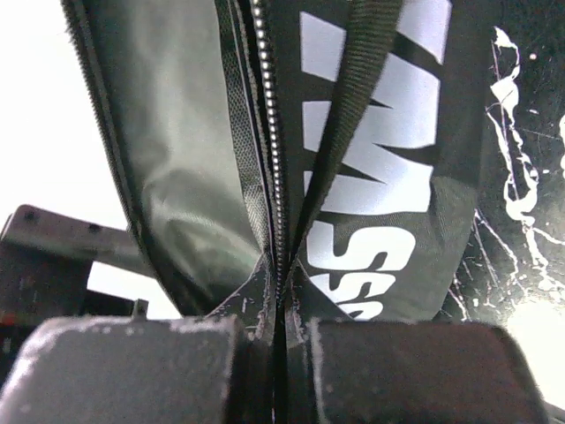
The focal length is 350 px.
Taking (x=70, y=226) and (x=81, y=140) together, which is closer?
(x=70, y=226)

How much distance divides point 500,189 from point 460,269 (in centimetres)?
9.2

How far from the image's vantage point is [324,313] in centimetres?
8.3

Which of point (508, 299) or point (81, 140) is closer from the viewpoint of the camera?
point (508, 299)

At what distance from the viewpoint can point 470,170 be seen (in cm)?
23.6

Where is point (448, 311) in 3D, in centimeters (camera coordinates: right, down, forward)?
(15.9, 9.3, 33.4)

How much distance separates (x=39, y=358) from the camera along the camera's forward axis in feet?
0.105

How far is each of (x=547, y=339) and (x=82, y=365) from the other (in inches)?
12.59

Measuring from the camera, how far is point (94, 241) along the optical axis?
7.84 inches

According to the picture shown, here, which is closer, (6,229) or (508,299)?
(6,229)

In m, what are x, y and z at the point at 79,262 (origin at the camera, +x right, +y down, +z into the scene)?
(-0.126, 0.029, 0.209)

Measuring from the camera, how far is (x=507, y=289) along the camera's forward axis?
0.264 m

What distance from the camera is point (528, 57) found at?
183 millimetres

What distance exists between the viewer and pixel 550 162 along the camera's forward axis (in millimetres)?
197

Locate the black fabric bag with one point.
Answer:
[380, 177]

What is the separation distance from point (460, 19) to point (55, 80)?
79.3 cm

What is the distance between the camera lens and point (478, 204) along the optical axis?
0.822 feet
